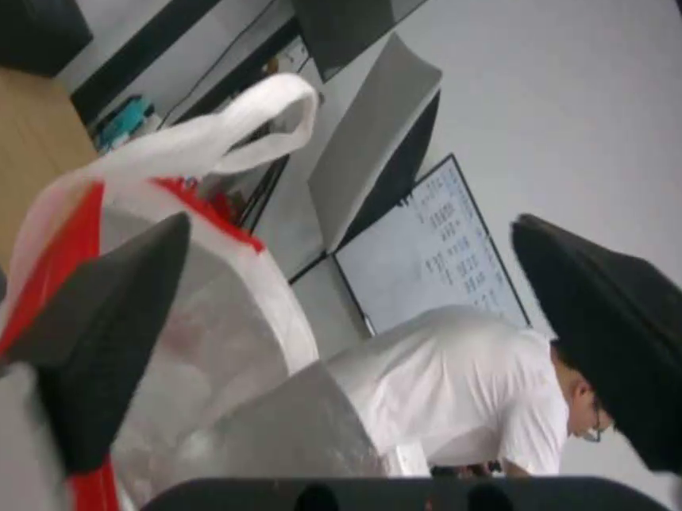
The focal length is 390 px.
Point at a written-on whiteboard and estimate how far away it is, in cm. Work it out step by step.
Position in the image: (427, 255)
Edges: (357, 299), (491, 239)
Size in the image = sqrt((491 - 357)**2 + (299 - 239)**2) = 147 px
True size ~ 86.5 cm
Distance = focal length * true size / size in the image = 390 * 86.5 / 147 = 229.5 cm
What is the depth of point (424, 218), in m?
2.37
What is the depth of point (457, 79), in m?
2.37
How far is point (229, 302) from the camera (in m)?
0.32
